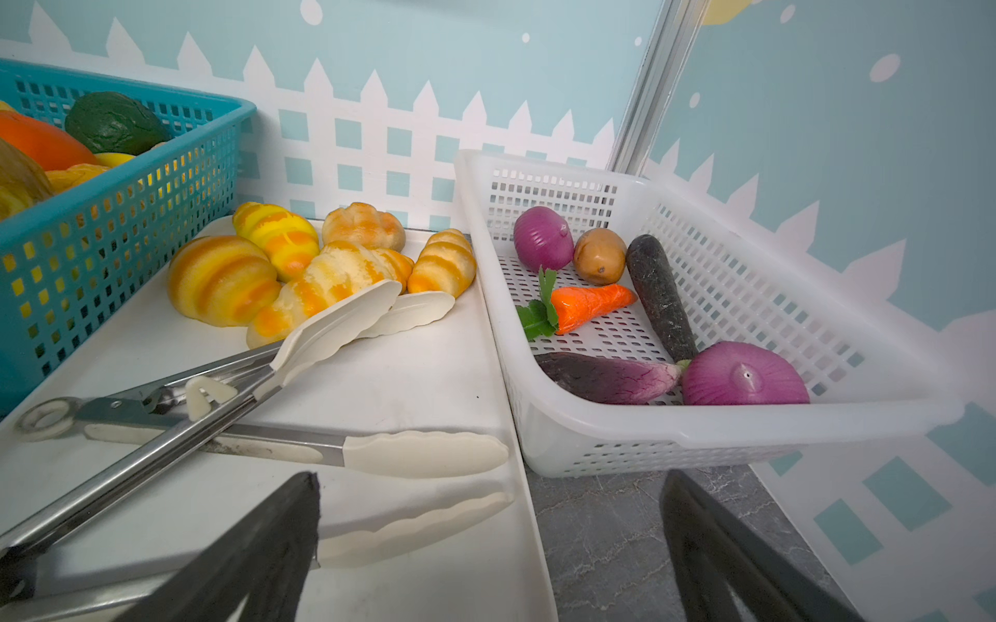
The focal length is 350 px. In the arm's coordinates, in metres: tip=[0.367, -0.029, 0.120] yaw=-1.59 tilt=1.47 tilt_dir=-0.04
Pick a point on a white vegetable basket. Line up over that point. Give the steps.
White vegetable basket: at (728, 430)
Where the gripper would land: below the picture
Gap right in the picture ~ 0.103 m
Gap up in the picture ~ 0.039 m
Picture right, in the arm's axes = (cos(yaw), sin(yaw)) = (cos(-1.59), sin(-1.59)) = (-0.019, -1.000)
Picture up, in the arm's axes = (-sin(yaw), cos(yaw)) = (1.000, -0.019)
Move = gap right * picture right + gap up * picture up = 0.103 * (-0.019, -1.000) + 0.039 * (1.000, -0.019) = (0.037, -0.104) m
Goal = tip + move = (0.367, -0.029) + (0.037, -0.104) = (0.404, -0.133) m
Length of the move = sqrt(0.037**2 + (-0.104)**2) = 0.110 m
Lined up already (within 0.02 m)? 0.110 >= 0.02, so no
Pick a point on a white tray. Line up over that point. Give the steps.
White tray: at (431, 377)
Where the gripper would land: below the picture
Gap right in the picture ~ -0.024 m
Gap up in the picture ~ 0.139 m
Picture right, in the arm's axes = (cos(yaw), sin(yaw)) = (cos(-1.59), sin(-1.59)) = (-0.019, -1.000)
Picture up, in the arm's axes = (-sin(yaw), cos(yaw)) = (1.000, -0.019)
Move = gap right * picture right + gap up * picture up = -0.024 * (-0.019, -1.000) + 0.139 * (1.000, -0.019) = (0.139, 0.021) m
Goal = tip + move = (0.367, -0.029) + (0.139, 0.021) = (0.506, -0.008) m
Length of the move = sqrt(0.139**2 + 0.021**2) = 0.141 m
Lined up already (within 0.02 m)? 0.141 >= 0.02, so no
